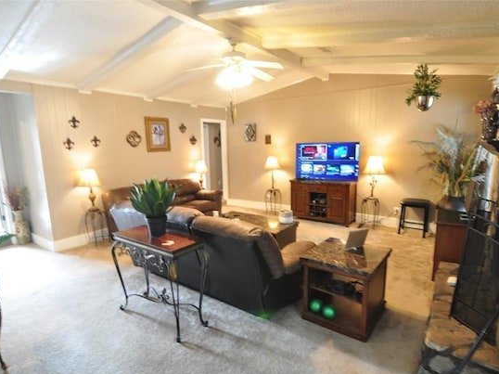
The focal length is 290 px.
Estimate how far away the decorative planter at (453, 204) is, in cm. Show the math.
Edge pixels: (436, 206), (466, 208)
True span: about 38.4 cm
Span in the image = sqrt((466 - 436)^2 + (208 - 206)^2) = 30 px
Distance = focal length * true span / span in the image = 290 * 38.4 / 30 = 371.2 cm
